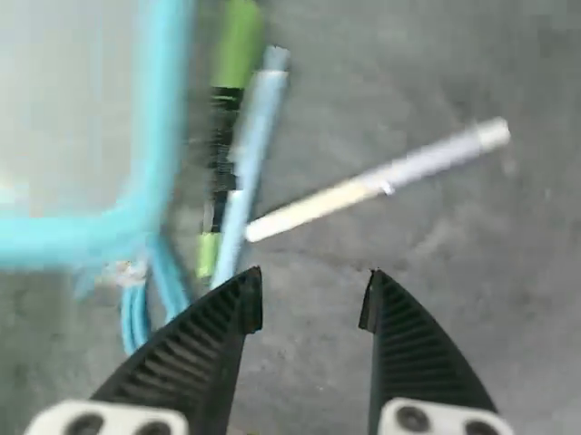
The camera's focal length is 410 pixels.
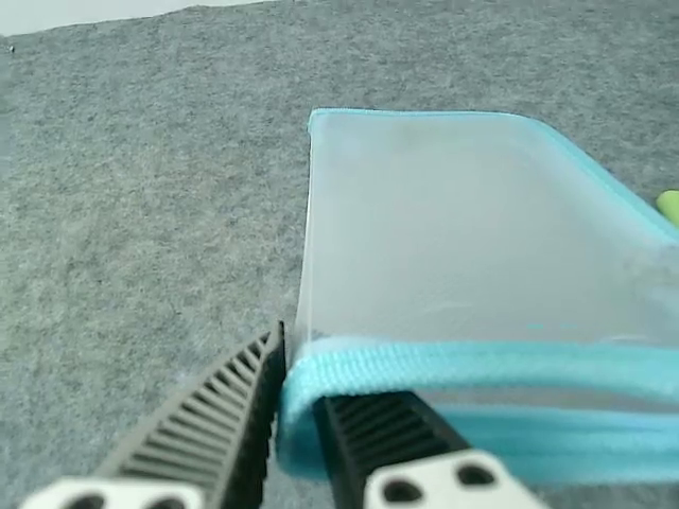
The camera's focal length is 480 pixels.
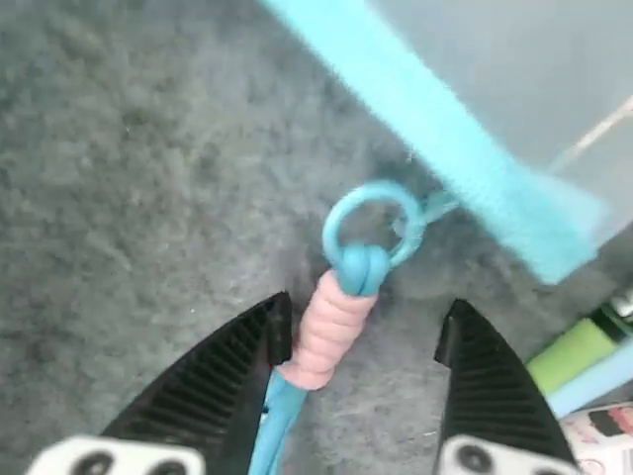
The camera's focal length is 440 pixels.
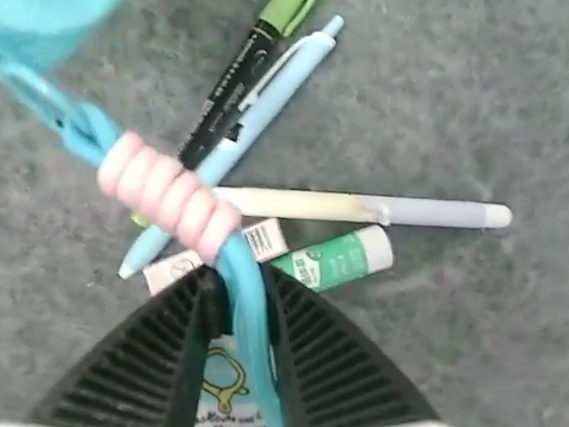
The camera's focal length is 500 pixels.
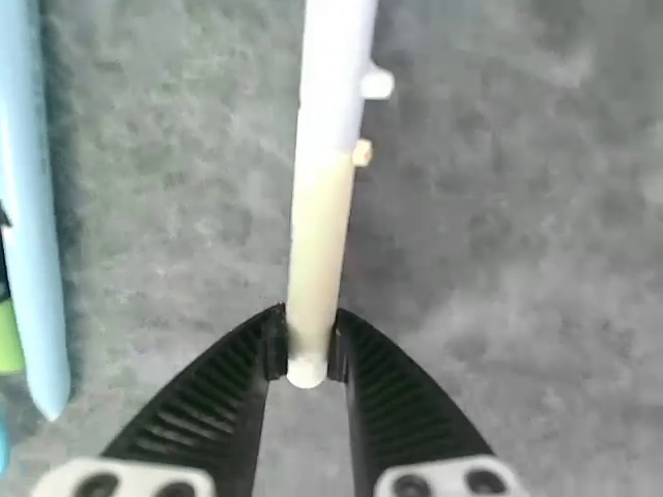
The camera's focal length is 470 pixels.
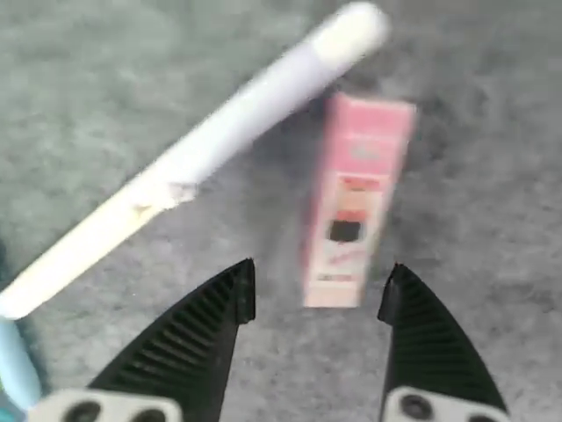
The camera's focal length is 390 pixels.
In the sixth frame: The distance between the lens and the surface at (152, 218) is 12.3 cm.
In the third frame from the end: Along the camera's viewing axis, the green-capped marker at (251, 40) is 20.9 cm out.
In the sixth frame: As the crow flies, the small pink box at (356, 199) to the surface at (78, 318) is 10.7 cm.
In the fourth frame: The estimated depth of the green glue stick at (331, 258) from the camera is 21.7 cm.
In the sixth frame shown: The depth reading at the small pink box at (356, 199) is 10.6 cm.
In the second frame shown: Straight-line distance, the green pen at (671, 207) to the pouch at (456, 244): 10.5 cm.
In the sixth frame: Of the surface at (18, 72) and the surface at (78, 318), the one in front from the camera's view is the surface at (18, 72).
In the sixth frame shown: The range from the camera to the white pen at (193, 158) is 10.8 cm.
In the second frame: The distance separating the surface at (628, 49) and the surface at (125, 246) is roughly 33.4 cm.
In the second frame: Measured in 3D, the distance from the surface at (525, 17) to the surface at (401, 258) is 24.4 cm.
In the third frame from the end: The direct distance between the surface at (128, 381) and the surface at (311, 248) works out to 13.7 cm.
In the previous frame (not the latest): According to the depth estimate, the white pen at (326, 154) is 8.9 cm from the camera.
